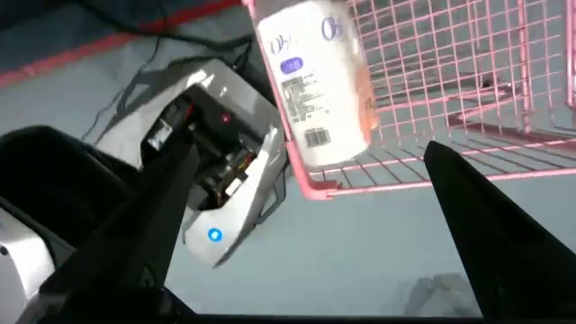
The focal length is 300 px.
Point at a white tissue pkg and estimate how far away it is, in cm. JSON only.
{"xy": [314, 81], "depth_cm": 28.4}
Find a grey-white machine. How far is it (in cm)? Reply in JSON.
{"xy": [216, 180], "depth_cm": 98.4}
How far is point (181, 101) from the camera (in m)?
0.88
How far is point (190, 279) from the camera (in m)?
1.21
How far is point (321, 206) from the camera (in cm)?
104.8
